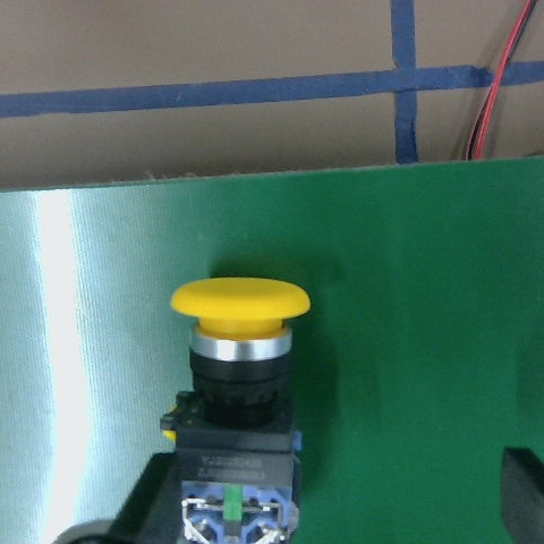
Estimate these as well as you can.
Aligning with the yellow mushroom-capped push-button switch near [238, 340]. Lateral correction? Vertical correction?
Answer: Left by 29 millimeters and up by 40 millimeters
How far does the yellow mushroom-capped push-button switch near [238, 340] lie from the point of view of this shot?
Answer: About 148 millimeters
